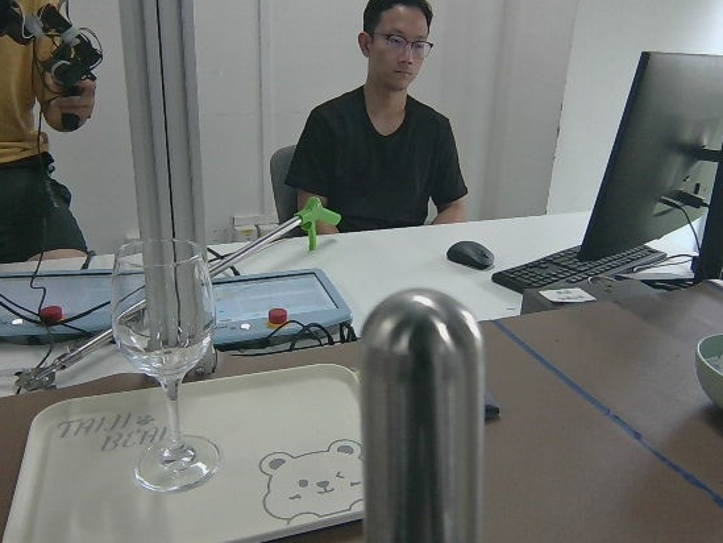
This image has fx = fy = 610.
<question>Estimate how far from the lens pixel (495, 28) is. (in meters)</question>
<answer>2.521</answer>
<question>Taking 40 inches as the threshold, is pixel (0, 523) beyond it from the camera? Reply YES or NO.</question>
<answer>NO</answer>
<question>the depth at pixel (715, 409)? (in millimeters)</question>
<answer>641</answer>
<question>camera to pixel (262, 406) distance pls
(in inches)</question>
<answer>24.3</answer>
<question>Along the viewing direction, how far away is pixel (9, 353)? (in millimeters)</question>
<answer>903</answer>
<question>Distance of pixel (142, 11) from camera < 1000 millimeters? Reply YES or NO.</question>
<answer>YES</answer>
